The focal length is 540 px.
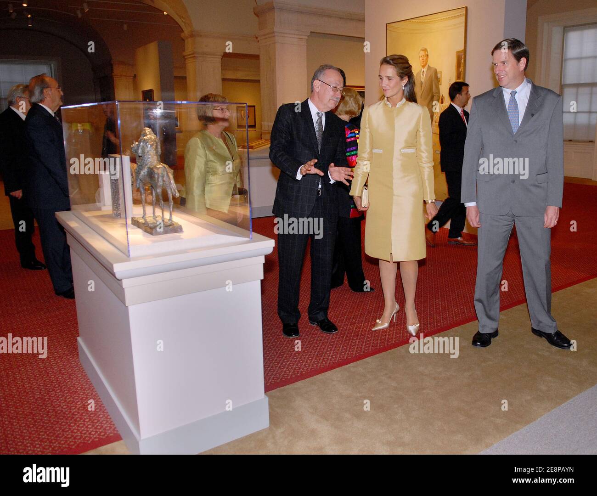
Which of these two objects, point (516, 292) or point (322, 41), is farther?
point (322, 41)

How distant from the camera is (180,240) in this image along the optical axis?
7.83 feet

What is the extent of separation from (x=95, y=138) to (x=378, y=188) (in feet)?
5.76

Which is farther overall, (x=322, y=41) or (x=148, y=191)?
(x=322, y=41)

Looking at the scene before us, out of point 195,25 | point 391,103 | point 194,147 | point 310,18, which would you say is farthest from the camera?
point 195,25

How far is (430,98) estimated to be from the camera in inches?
279

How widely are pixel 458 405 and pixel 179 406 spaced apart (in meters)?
1.44

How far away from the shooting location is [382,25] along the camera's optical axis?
302 inches

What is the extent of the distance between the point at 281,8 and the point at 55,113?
674 centimetres

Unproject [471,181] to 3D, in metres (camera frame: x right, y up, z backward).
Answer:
(1.11, 0.43, -3.44)

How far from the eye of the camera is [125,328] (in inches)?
89.2

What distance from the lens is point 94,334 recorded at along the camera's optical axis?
2.97 m

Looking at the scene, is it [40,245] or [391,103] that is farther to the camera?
[40,245]

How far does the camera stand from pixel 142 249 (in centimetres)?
225

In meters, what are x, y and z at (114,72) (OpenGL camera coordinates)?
(-5.83, 5.55, -17.02)

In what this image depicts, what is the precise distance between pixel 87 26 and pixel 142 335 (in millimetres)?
16973

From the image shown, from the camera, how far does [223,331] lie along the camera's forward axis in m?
2.45

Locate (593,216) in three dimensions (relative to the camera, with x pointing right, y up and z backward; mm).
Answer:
(4385, 468, -7980)

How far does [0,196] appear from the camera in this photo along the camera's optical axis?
36.9 ft

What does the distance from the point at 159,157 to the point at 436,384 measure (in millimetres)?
1954

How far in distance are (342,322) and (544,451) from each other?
1.84m

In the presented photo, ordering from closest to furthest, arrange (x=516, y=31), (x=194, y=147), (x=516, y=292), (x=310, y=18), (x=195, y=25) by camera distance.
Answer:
1. (x=194, y=147)
2. (x=516, y=292)
3. (x=516, y=31)
4. (x=310, y=18)
5. (x=195, y=25)

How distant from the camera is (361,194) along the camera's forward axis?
3609 millimetres
